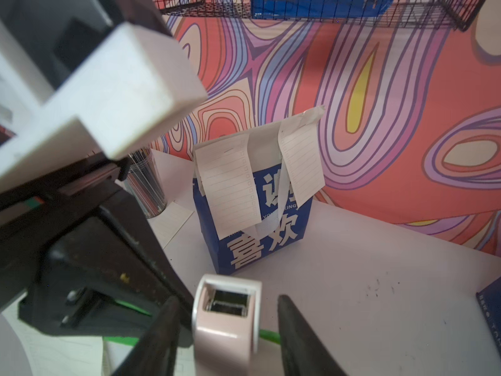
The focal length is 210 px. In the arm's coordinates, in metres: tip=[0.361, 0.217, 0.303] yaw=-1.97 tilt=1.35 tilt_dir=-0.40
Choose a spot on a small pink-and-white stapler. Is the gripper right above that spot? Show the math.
Small pink-and-white stapler: pixel (226, 328)
Spot straight below the gripper: (231, 315)
Gap right in the picture ≈ -0.002 m
Gap up in the picture ≈ -0.005 m
Picture right, in the arm's axes = (cos(yaw), sin(yaw)) = (cos(-1.97), sin(-1.97)) = (-0.389, -0.921)
Picture up, in the arm's axes = (-sin(yaw), cos(yaw)) = (0.921, -0.389)
Move = gap right × picture right + gap up × picture up = -0.002 × (-0.389, -0.921) + (-0.005) × (0.921, -0.389) = (-0.004, 0.004) m
New position = tip + move = (0.361, 0.217) + (-0.004, 0.004) = (0.357, 0.221) m
Distance to move = √((-0.004)² + 0.004²) = 0.006 m
Lined up (within 0.02 m)? 0.006 < 0.02, so yes
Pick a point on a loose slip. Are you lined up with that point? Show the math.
Loose slip: pixel (175, 221)
Spot straight below the gripper: (231, 315)
Gap right in the picture ≈ -0.134 m
Gap up in the picture ≈ 0.304 m
Picture right, in the arm's axes = (cos(yaw), sin(yaw)) = (cos(-1.97), sin(-1.97)) = (-0.389, -0.921)
Picture up, in the arm's axes = (-sin(yaw), cos(yaw)) = (0.921, -0.389)
Move = gap right × picture right + gap up × picture up = -0.134 × (-0.389, -0.921) + 0.304 × (0.921, -0.389) = (0.332, 0.005) m
New position = tip + move = (0.361, 0.217) + (0.332, 0.005) = (0.693, 0.222) m
Distance to move = √(0.332² + 0.005²) = 0.332 m
Lined up (within 0.02 m)? 0.332 ≥ 0.02, so no
